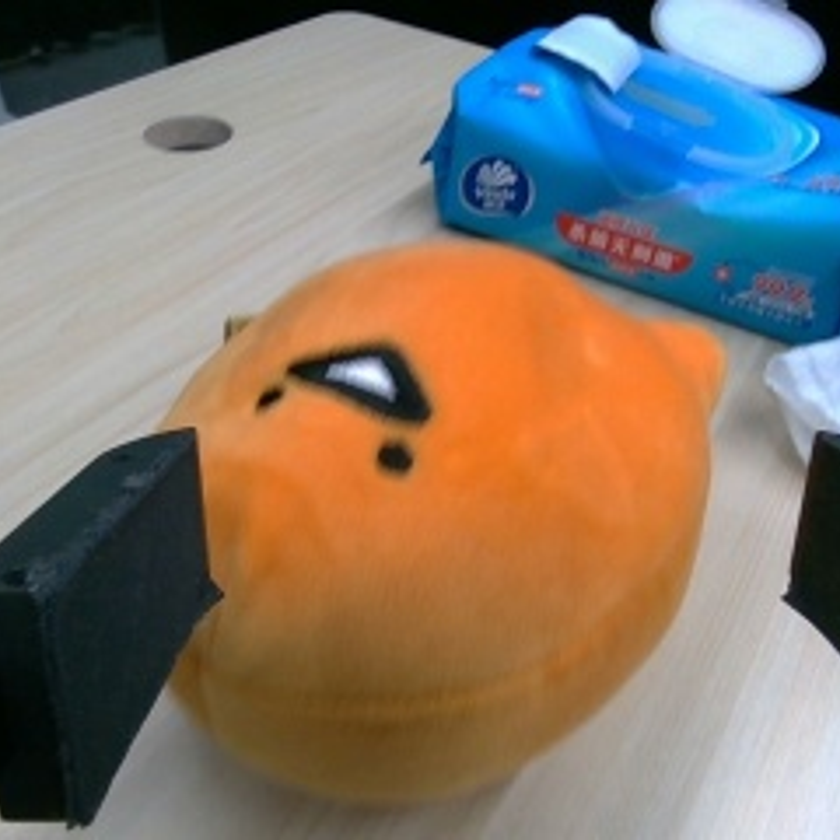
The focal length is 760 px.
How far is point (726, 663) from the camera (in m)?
0.216
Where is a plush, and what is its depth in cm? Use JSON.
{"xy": [446, 418], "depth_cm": 13.1}
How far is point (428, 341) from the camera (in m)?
0.141
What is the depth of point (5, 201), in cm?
36.8
